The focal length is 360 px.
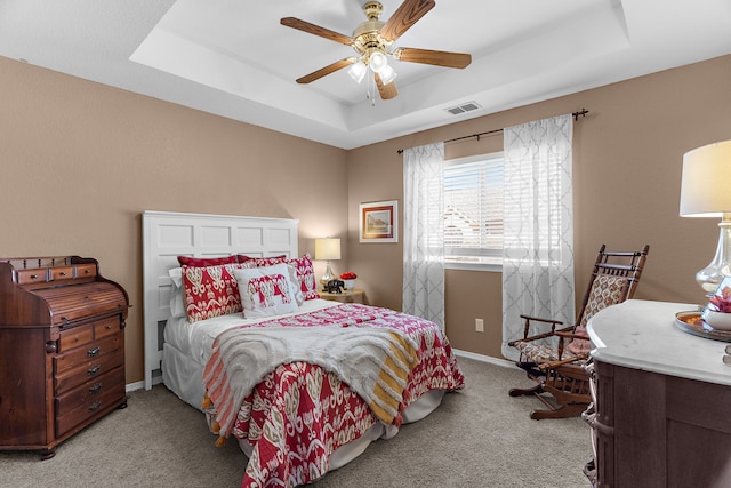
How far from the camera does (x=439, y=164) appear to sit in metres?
4.04

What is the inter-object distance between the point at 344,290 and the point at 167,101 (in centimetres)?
270

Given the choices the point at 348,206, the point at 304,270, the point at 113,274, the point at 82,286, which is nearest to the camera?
the point at 82,286

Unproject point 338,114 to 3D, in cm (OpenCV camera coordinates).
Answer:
(-31, -149, 413)

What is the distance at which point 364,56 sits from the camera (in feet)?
7.79

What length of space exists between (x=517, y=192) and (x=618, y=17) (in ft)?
4.85

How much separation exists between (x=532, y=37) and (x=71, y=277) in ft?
12.8

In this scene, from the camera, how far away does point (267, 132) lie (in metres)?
4.10

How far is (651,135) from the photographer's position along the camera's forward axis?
2.80 m

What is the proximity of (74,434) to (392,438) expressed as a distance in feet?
6.72

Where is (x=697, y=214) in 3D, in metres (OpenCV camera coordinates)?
(1.19, -0.11, 1.29)

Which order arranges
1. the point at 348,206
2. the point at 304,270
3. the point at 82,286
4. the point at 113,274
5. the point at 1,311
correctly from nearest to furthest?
1. the point at 1,311
2. the point at 82,286
3. the point at 113,274
4. the point at 304,270
5. the point at 348,206

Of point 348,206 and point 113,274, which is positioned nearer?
point 113,274

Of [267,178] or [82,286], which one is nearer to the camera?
[82,286]

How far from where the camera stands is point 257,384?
187cm

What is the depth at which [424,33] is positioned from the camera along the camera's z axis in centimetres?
279

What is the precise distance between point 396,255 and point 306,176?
1509mm

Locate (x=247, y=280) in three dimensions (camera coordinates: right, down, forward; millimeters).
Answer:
(-981, 303, 2969)

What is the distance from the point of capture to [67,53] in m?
2.47

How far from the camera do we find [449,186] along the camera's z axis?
4031 mm

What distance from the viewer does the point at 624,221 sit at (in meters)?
2.94

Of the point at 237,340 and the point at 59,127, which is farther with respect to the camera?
the point at 59,127

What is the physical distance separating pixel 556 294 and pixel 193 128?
3749mm
